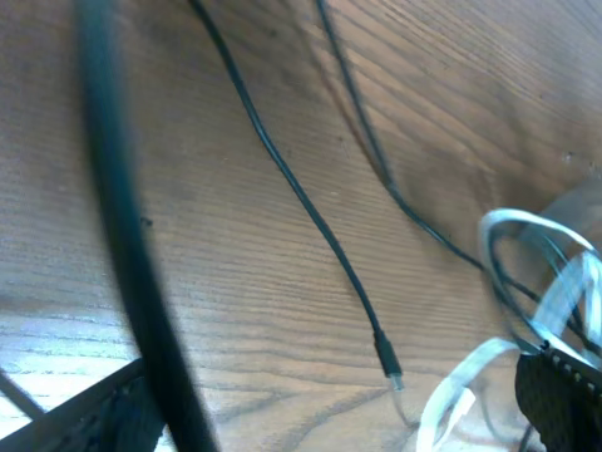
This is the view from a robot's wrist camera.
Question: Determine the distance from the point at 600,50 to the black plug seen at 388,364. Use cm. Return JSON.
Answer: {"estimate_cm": 41.9}

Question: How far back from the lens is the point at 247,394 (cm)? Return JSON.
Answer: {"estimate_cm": 24.2}

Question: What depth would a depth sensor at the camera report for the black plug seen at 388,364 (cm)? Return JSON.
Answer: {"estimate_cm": 29.0}

